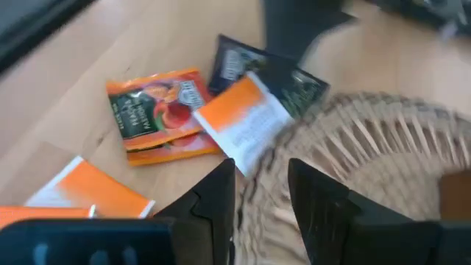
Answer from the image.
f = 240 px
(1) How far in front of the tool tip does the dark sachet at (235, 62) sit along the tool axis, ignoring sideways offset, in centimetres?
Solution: 13 cm from the fingertips.
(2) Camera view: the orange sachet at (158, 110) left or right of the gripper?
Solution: Easy: left.
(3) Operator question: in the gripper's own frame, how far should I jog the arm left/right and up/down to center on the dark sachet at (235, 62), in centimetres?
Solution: Move 1 cm left and 4 cm up.
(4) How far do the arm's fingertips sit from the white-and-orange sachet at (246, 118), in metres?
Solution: 0.09 m, roughly.
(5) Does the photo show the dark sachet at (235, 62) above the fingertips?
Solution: Yes.
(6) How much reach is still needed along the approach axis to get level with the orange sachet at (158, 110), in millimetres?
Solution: Close to 74 mm.
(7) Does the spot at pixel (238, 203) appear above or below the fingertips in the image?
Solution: In the image, the spot at pixel (238, 203) is below the fingertips.
